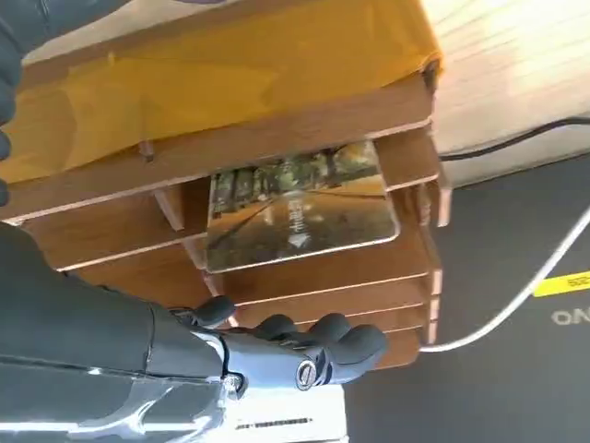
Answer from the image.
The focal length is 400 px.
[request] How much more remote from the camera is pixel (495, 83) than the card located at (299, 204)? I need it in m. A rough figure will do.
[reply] 0.12 m
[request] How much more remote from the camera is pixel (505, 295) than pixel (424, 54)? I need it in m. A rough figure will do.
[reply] 0.16 m
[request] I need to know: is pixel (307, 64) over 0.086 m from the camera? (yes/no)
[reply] yes
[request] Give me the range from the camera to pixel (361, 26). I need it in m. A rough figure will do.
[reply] 0.14 m
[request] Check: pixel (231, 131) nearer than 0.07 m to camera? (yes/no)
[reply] no
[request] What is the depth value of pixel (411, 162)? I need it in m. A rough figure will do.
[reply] 0.14 m
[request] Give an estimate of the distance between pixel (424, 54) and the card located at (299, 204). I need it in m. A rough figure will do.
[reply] 0.06 m
